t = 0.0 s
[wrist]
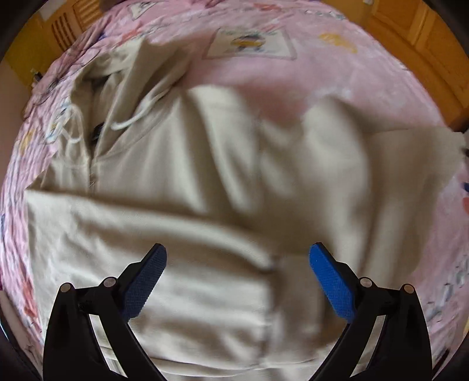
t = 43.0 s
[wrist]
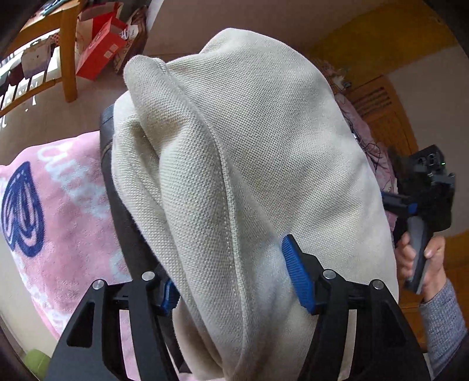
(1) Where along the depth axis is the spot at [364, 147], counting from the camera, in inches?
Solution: 39.0 inches
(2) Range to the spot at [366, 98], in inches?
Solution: 45.8 inches
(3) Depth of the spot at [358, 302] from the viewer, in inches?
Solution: 2.4 inches
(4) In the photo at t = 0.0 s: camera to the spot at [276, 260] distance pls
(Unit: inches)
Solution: 5.4 inches
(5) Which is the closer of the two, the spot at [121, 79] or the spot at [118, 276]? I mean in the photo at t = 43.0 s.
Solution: the spot at [118, 276]
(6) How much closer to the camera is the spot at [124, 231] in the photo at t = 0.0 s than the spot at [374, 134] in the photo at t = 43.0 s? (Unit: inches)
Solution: 42.9 inches
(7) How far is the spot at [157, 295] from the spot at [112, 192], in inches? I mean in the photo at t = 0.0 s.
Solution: 4.8 inches
